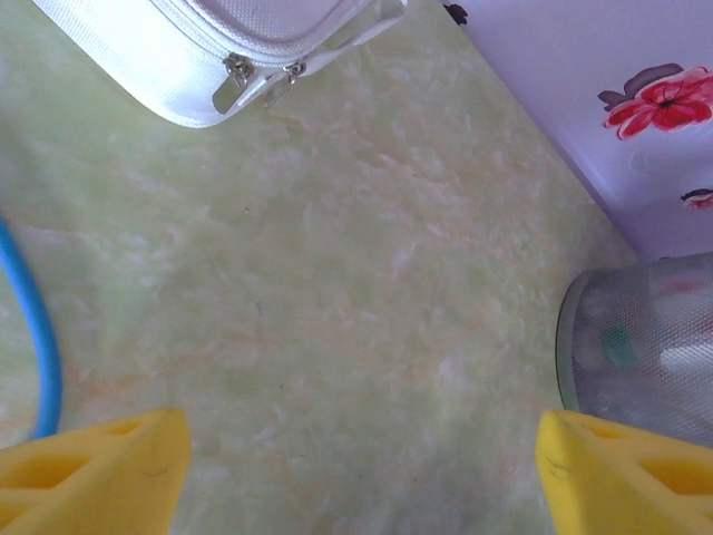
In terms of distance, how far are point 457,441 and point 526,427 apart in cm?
10.0

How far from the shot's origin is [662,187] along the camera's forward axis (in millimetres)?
529

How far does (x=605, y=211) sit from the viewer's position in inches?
23.19

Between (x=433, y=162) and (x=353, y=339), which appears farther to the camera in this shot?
(x=433, y=162)

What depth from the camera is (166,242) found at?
24.4cm

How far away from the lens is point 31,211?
20.8 cm

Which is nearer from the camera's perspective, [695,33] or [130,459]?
[130,459]

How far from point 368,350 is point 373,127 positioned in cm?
17.3

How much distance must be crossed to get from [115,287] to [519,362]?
35.6cm

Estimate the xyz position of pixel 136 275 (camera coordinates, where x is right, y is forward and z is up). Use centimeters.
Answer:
(-11.7, 23.2, -0.5)

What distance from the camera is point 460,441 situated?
36.3 centimetres

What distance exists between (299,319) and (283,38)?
0.543ft

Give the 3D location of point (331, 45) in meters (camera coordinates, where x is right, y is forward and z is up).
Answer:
(-0.014, 0.244, 0.124)

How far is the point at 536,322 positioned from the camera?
17.67 inches

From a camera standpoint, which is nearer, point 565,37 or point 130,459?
point 130,459

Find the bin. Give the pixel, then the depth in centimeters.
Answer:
(641, 340), 40.2 centimeters

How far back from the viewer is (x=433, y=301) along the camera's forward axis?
0.364 m

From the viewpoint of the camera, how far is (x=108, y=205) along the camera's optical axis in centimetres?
22.8
